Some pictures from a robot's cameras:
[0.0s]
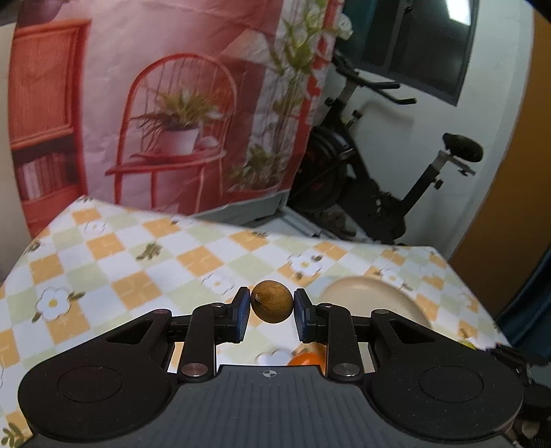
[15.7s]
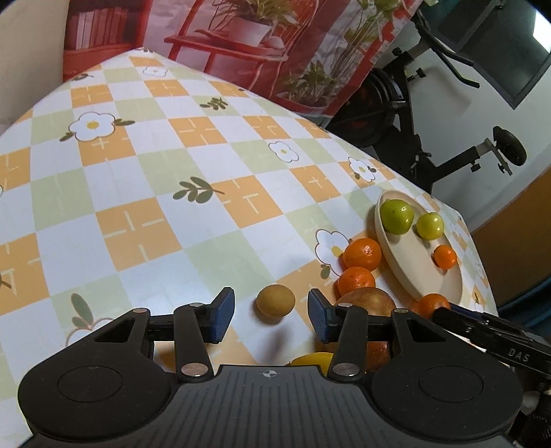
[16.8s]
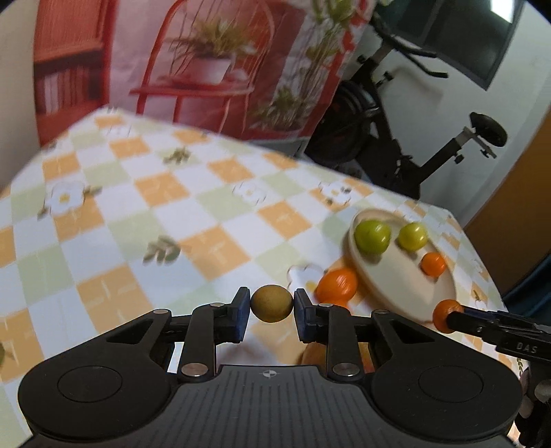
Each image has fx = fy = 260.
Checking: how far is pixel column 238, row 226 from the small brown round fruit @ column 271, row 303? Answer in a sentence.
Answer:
Between pixel column 238, row 226 and the small brown round fruit @ column 271, row 303, the distance is 0.164 meters.
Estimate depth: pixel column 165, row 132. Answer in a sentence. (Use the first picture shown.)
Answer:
The distance between the lens and pixel column 165, row 132 is 0.703 meters.
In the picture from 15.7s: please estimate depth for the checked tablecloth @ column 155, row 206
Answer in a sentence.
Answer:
Measured from the camera, the checked tablecloth @ column 155, row 206 is 0.201 meters away.
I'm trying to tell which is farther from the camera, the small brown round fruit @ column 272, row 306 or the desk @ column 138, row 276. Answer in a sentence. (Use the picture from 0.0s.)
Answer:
Of the pair the small brown round fruit @ column 272, row 306 and the desk @ column 138, row 276, the one farther out is the desk.
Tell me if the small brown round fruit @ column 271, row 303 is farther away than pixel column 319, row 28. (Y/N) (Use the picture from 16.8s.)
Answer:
N.
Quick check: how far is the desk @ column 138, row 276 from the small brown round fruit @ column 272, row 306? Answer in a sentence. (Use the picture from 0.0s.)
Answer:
The straight-line distance between the desk @ column 138, row 276 and the small brown round fruit @ column 272, row 306 is 0.260 meters.
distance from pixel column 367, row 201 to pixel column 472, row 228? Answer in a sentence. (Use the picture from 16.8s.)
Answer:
Pixel column 367, row 201 and pixel column 472, row 228 are 0.629 meters apart.
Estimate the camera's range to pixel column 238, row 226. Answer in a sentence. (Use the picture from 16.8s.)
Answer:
The image puts pixel column 238, row 226 at a depth of 0.294 meters.
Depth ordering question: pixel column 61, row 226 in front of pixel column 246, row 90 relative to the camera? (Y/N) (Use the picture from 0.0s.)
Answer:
Y.
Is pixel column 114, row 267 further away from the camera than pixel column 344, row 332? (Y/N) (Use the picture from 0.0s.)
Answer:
Y.
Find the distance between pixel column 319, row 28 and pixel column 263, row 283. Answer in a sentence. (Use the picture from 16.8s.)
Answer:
The segment joining pixel column 319, row 28 and pixel column 263, row 283 has a length of 1.036 meters.
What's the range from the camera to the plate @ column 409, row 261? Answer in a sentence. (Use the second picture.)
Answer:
Relative to the camera, the plate @ column 409, row 261 sits at a depth of 0.312 meters.
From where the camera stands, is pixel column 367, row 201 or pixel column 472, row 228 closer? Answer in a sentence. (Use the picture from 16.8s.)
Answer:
Depth-wise, of pixel column 367, row 201 and pixel column 472, row 228, the nearer is pixel column 367, row 201.
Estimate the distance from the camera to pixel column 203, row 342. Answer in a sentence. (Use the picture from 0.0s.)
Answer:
The camera sees pixel column 203, row 342 at a depth of 0.076 meters.
